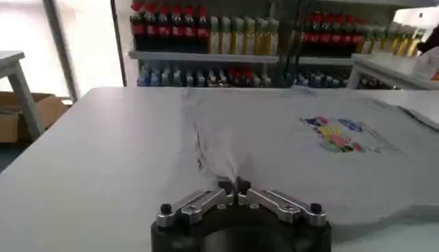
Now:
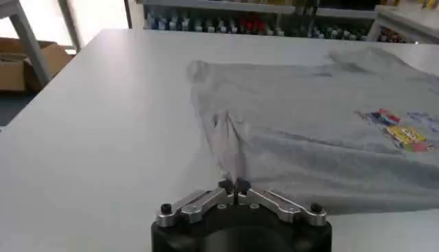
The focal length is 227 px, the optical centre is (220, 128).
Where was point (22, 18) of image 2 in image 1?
[19, 76]
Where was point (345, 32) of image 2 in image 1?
[328, 77]
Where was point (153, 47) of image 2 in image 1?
[139, 103]
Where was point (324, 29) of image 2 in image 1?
[308, 75]
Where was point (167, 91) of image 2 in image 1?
[149, 149]
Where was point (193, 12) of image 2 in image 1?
[184, 65]
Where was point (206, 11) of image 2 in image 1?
[196, 63]
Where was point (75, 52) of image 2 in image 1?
[71, 102]
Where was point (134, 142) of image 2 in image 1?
[108, 209]
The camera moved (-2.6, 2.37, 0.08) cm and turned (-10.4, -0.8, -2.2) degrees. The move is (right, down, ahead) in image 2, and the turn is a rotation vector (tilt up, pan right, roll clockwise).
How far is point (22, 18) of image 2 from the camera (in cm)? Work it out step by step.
Match in image 1: (19, 76)
Lens distortion: small
With the camera's turn undone = (19, 76) rotated by (10.4, 0.8, 2.2) degrees = (15, 23)
Disparity in x = 15 - 22 = -7 px, too small to triangulate
Estimated depth: about 87.7 cm
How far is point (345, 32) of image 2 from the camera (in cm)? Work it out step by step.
Match in image 1: (328, 77)
Lens distortion: small
With the camera's turn undone = (328, 77) rotated by (10.4, 0.8, 2.2) degrees = (341, 35)
Disparity in x = 341 - 345 = -4 px, too small to triangulate
Estimated depth: about 142.6 cm
